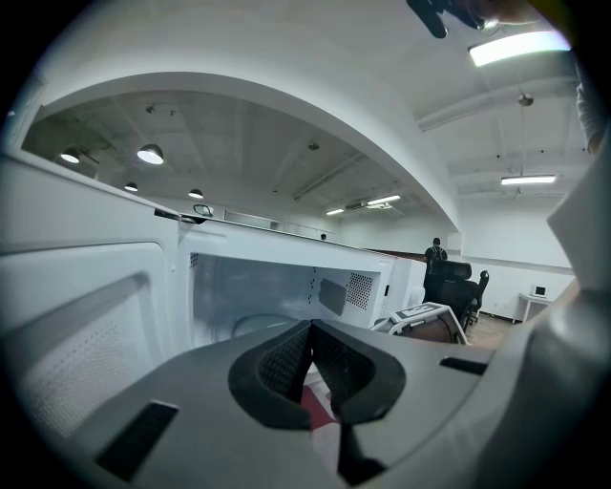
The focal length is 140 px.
the spot at (229, 287) distance from viewpoint:
35.3 cm
deeper object, the spot at (278, 125) vs the spot at (389, 123):
The spot at (278, 125)
distance camera to the spot at (220, 275):
33.7 cm
farther from viewpoint the spot at (344, 372) vs the spot at (204, 300):
The spot at (204, 300)
